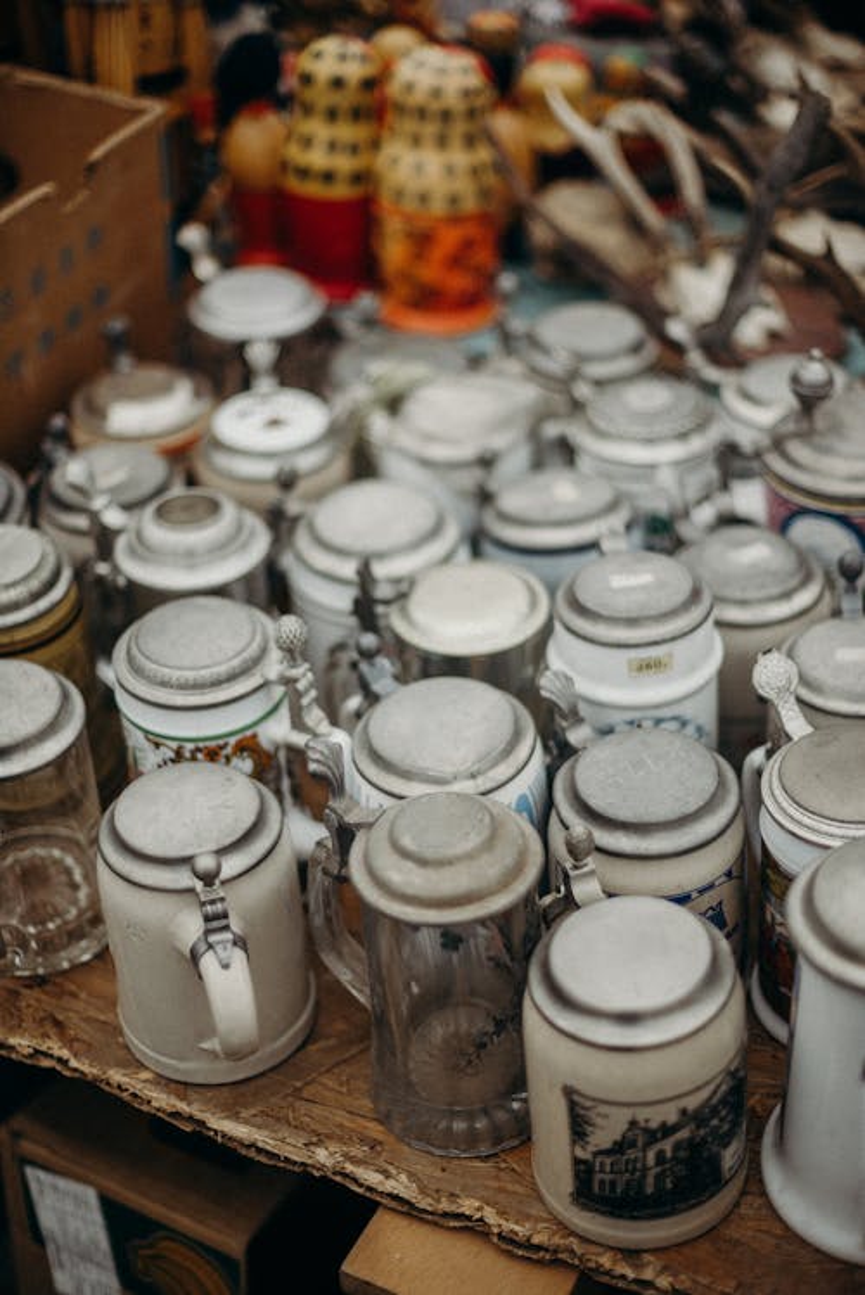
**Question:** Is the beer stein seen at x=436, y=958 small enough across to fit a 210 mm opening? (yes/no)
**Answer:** yes

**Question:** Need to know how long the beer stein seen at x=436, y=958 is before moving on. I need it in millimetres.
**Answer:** 172 mm

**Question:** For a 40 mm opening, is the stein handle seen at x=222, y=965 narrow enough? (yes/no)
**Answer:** yes

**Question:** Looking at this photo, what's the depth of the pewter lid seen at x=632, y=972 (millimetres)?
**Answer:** 1041 mm

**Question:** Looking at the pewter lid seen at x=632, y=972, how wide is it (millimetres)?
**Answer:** 92 mm

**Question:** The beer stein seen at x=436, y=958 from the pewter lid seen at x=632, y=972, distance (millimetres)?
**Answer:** 119 mm

